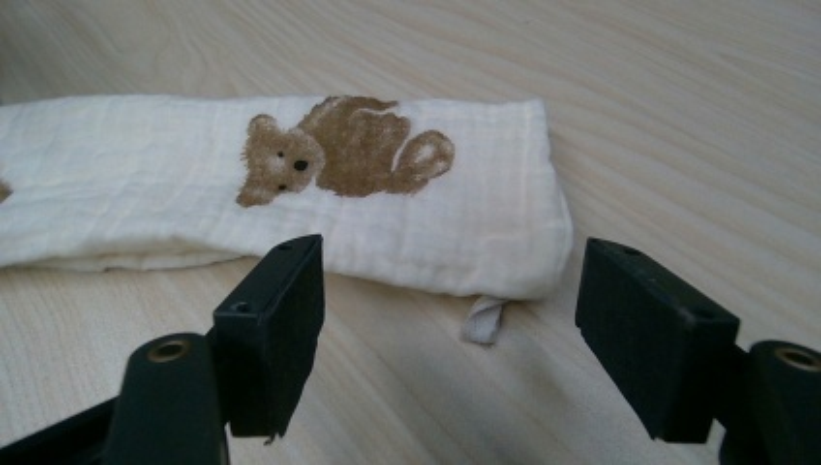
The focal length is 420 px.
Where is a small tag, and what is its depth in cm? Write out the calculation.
Position in the image: (481, 320)
Edges: (475, 342), (490, 297)
Apparent size = √((490 − 475)² + (342 − 297)²) = 47 px
Real size ≈ 1.5 cm
Depth = focal length × real size ÷ apparent size = 420 × 1.5 ÷ 47 = 13.4 cm
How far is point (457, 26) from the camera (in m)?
0.210
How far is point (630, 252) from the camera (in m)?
0.085
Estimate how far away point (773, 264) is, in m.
0.135
